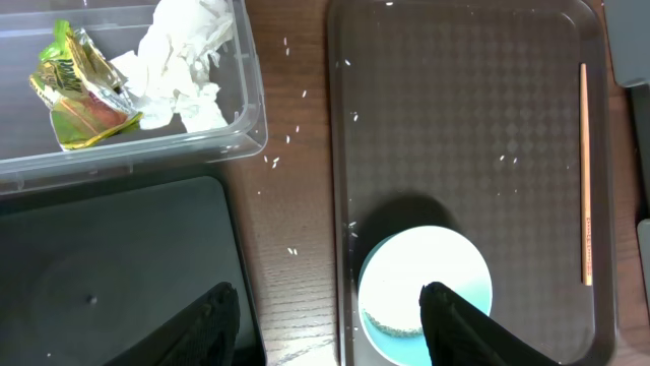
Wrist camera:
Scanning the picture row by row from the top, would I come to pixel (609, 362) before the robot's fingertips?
no
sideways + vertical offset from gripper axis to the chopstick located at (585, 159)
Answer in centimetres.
28.1 centimetres to the right, 6.1 centimetres down
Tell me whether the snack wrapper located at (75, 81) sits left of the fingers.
yes
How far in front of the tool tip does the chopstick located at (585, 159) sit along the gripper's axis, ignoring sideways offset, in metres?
0.262 metres
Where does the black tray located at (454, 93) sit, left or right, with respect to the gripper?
right
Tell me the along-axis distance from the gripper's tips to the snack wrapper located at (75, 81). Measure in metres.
0.190 metres
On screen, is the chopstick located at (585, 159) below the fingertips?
no
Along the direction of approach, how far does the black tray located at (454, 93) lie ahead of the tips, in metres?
0.269 metres
